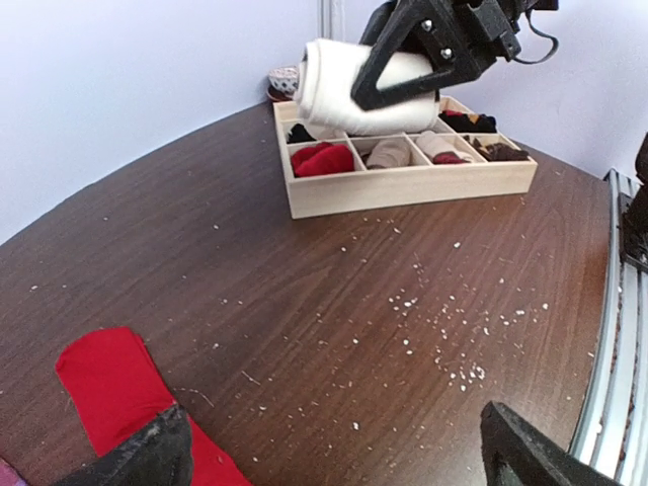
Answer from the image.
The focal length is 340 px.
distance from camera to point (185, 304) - 0.298 m.
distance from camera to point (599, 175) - 0.547 m.
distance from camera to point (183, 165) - 0.491 m.
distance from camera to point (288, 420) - 0.222 m.
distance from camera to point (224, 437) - 0.211 m.
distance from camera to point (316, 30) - 0.738 m.
